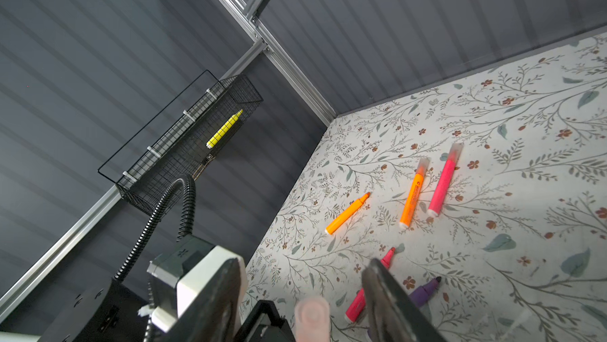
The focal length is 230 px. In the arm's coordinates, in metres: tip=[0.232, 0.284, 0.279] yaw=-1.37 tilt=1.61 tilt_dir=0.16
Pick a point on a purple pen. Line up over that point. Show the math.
Purple pen: pixel (422, 294)
Where the gripper would land: below the image
Offset right in the image ≈ -0.014 m
Offset up in the image ≈ 0.123 m
Image right, in the arm's axes = (cos(yaw), sin(yaw)) = (cos(-1.37), sin(-1.37)) = (0.199, -0.980)
Image up, in the arm's axes = (-sin(yaw), cos(yaw)) = (0.980, 0.199)
Move = offset right × image right + offset up × image up = -0.014 × (0.199, -0.980) + 0.123 × (0.980, 0.199) = (0.118, 0.038) m
Target = tip + move = (0.232, 0.284) + (0.118, 0.038) = (0.350, 0.322) m
Distance to move = √(0.118² + 0.038²) = 0.124 m
Lined up before moving (within 0.02 m)? 0.124 ≥ 0.02, so no
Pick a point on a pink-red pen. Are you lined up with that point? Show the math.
Pink-red pen: pixel (355, 302)
Where the gripper would land: below the image
Offset right in the image ≈ -0.108 m
Offset up in the image ≈ 0.155 m
Image right, in the arm's axes = (cos(yaw), sin(yaw)) = (cos(-1.37), sin(-1.37)) = (0.199, -0.980)
Image up, in the arm's axes = (-sin(yaw), cos(yaw)) = (0.980, 0.199)
Move = offset right × image right + offset up × image up = -0.108 × (0.199, -0.980) + 0.155 × (0.980, 0.199) = (0.130, 0.137) m
Target = tip + move = (0.232, 0.284) + (0.130, 0.137) = (0.362, 0.421) m
Distance to move = √(0.130² + 0.137²) = 0.189 m
Lined up (within 0.02 m)? 0.189 ≥ 0.02, so no
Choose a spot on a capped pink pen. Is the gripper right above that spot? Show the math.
Capped pink pen: pixel (442, 185)
Where the gripper would land: below the image
Offset right in the image ≈ 0.091 m
Offset up in the image ≈ 0.239 m
Image right, in the arm's axes = (cos(yaw), sin(yaw)) = (cos(-1.37), sin(-1.37)) = (0.199, -0.980)
Image up, in the arm's axes = (-sin(yaw), cos(yaw)) = (0.980, 0.199)
Move = offset right × image right + offset up × image up = 0.091 × (0.199, -0.980) + 0.239 × (0.980, 0.199) = (0.252, -0.042) m
Target = tip + move = (0.232, 0.284) + (0.252, -0.042) = (0.484, 0.242) m
Distance to move = √(0.252² + (-0.042)²) = 0.255 m
Lined up (within 0.02 m)? 0.255 ≥ 0.02, so no
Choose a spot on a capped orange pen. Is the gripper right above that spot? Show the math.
Capped orange pen: pixel (411, 201)
Where the gripper would land: below the image
Offset right in the image ≈ 0.039 m
Offset up in the image ≈ 0.246 m
Image right, in the arm's axes = (cos(yaw), sin(yaw)) = (cos(-1.37), sin(-1.37)) = (0.199, -0.980)
Image up, in the arm's axes = (-sin(yaw), cos(yaw)) = (0.980, 0.199)
Move = offset right × image right + offset up × image up = 0.039 × (0.199, -0.980) + 0.246 × (0.980, 0.199) = (0.249, 0.011) m
Target = tip + move = (0.232, 0.284) + (0.249, 0.011) = (0.481, 0.295) m
Distance to move = √(0.249² + 0.011²) = 0.249 m
Lined up (within 0.02 m)? 0.249 ≥ 0.02, so no
